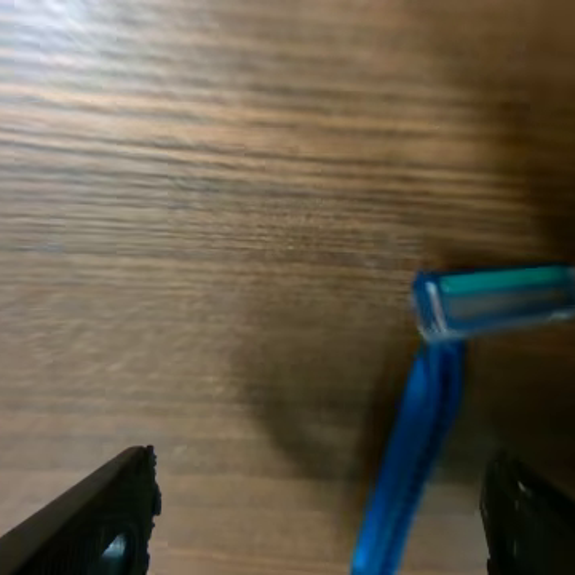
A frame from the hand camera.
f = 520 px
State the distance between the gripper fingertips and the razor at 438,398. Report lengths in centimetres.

4.4

